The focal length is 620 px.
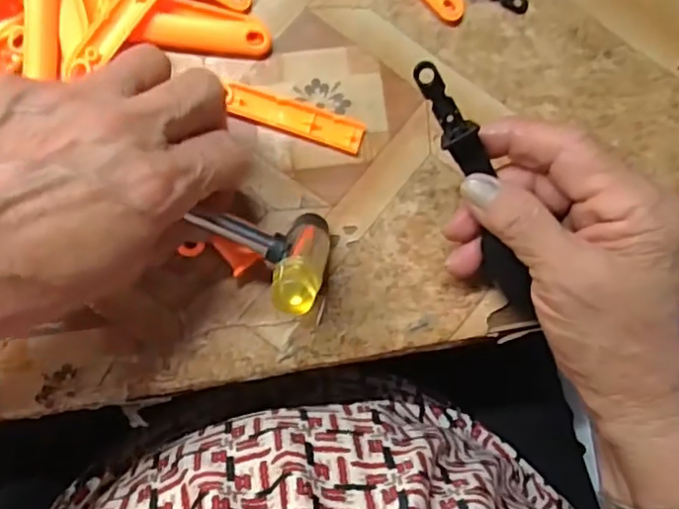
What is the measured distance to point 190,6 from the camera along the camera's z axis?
29.8cm

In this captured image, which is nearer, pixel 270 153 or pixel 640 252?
pixel 640 252

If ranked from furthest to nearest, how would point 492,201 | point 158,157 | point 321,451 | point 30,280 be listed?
point 321,451 → point 492,201 → point 158,157 → point 30,280

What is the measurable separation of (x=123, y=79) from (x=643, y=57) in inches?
10.01

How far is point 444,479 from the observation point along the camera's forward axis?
0.293 metres

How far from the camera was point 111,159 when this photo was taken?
0.679ft

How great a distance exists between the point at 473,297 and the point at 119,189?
0.576 ft

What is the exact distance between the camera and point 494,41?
31.7cm

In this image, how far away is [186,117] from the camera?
237 millimetres

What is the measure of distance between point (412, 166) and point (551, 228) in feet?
0.279

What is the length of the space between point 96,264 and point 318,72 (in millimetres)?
151

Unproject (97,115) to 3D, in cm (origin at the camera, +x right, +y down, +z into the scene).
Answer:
(-8.2, -4.7, 21.4)

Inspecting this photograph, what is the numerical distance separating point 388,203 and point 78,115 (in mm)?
147

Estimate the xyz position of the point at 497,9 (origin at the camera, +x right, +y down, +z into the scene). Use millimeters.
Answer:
(79, -122, 319)

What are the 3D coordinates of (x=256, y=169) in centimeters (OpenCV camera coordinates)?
(-3.9, -4.0, 29.7)

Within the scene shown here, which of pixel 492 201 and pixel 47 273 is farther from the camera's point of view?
pixel 492 201

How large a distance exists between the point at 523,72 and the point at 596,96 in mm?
40

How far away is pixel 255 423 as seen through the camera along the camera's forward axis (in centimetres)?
31.6

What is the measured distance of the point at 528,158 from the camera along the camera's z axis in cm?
25.5

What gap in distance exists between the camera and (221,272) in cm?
29.2

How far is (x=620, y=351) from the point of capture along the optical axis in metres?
0.241

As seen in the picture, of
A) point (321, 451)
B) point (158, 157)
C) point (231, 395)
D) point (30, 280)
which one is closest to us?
point (30, 280)

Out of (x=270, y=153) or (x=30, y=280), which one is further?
(x=270, y=153)
